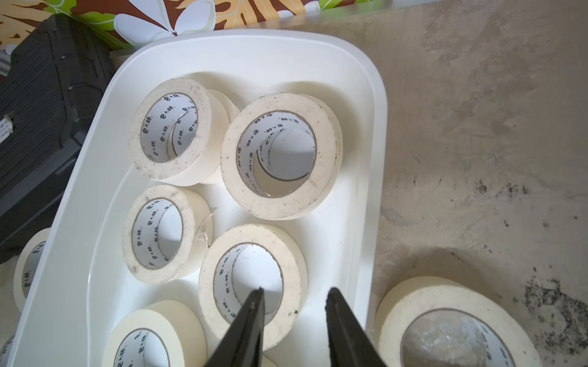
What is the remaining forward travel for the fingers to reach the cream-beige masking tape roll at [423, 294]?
0.057 meters
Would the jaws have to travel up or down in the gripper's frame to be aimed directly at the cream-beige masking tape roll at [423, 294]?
Down
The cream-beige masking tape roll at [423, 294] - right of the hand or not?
Yep
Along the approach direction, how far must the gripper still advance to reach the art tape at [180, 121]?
0.227 meters
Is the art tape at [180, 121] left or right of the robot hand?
Left
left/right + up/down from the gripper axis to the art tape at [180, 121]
Left: 0.157 meters; up: 0.031 meters
